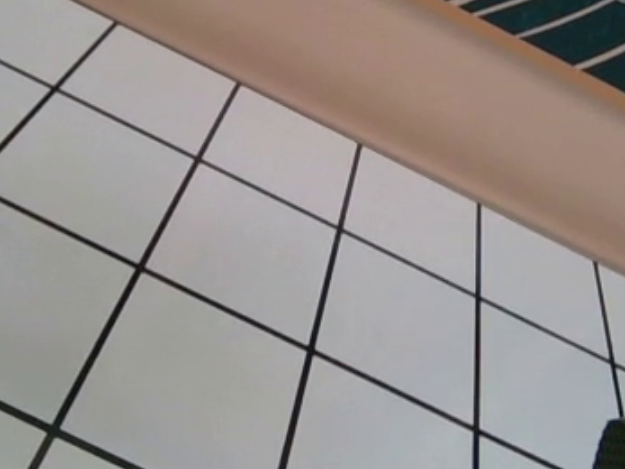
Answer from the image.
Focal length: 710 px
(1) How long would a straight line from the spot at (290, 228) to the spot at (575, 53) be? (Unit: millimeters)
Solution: About 231 mm
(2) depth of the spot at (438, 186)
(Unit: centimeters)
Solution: About 53.4 cm
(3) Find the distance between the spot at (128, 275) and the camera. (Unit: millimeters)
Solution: About 362 mm
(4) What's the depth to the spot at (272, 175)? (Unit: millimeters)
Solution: About 463 mm
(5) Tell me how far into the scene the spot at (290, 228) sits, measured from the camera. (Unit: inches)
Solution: About 17.3 in
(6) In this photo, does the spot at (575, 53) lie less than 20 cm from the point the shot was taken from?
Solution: No
